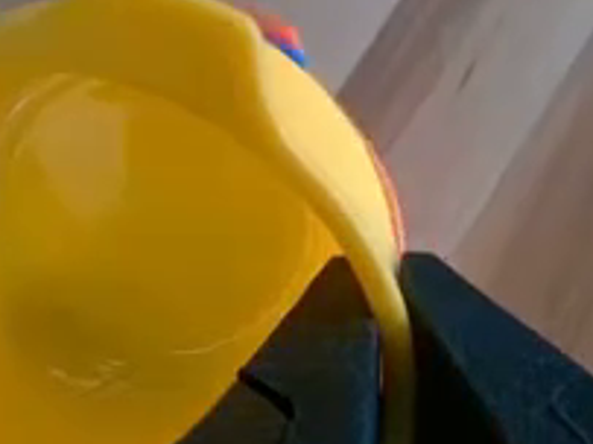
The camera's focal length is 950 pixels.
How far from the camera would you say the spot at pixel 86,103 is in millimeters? around 125 mm
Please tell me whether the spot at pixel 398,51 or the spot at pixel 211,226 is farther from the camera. the spot at pixel 398,51
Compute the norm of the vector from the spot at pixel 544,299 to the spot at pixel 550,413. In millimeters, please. around 164 mm
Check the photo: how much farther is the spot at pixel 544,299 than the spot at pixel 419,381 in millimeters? around 140 mm
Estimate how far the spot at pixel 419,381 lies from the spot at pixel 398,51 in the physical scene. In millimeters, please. around 154 mm
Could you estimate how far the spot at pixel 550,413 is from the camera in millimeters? around 70 mm
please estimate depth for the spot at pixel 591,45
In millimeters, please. around 234 mm
